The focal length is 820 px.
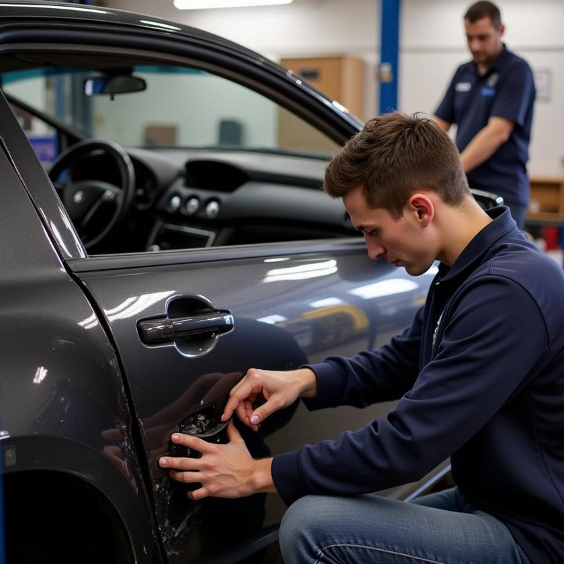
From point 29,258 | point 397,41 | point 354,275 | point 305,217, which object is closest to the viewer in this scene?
point 29,258

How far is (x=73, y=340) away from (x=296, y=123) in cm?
905

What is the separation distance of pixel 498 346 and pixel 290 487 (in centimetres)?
44

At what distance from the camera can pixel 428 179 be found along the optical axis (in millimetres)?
1503

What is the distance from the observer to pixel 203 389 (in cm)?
152

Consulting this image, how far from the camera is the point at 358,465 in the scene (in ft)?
4.67

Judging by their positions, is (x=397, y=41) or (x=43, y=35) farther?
(x=397, y=41)

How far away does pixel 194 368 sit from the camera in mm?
1504

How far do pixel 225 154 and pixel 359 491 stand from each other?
6.22 ft

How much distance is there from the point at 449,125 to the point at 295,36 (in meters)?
6.81

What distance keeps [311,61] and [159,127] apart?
93.4 inches

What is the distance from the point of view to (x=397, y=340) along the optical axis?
1.85 m

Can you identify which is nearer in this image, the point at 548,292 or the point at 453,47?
the point at 548,292

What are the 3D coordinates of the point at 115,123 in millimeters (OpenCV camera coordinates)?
(-2351, -2237, 11584)

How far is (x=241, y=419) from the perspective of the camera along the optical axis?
62.2 inches

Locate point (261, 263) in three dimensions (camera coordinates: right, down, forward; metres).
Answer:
(-0.05, -0.04, 1.81)

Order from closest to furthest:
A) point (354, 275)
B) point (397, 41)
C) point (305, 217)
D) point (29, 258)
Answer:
point (29, 258) < point (354, 275) < point (305, 217) < point (397, 41)

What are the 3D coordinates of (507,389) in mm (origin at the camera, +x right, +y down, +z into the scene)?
(380, 182, 1373)

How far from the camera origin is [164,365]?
1.45 meters

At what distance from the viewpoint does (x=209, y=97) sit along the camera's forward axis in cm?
1103

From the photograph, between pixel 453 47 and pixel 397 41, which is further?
pixel 453 47

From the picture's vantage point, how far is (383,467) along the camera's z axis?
4.60 feet

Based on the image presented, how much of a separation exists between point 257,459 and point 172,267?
41cm
